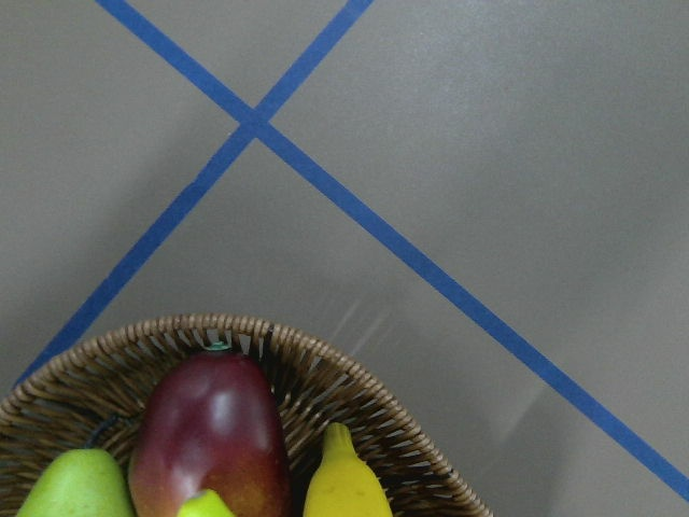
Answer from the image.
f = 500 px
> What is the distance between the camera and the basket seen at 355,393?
approximately 23 centimetres
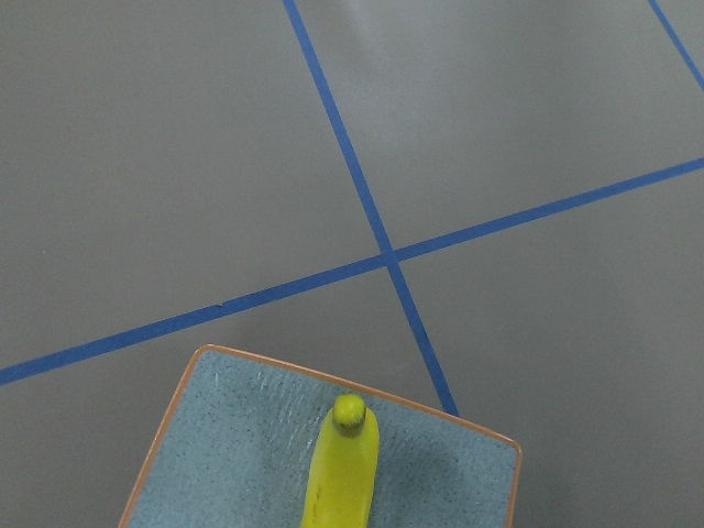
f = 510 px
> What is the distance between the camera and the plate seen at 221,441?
approximately 28 centimetres
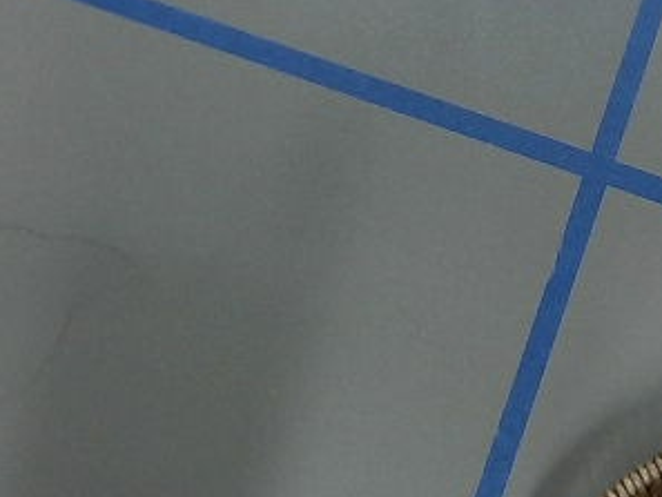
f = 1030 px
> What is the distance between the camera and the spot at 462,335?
approximately 39 centimetres
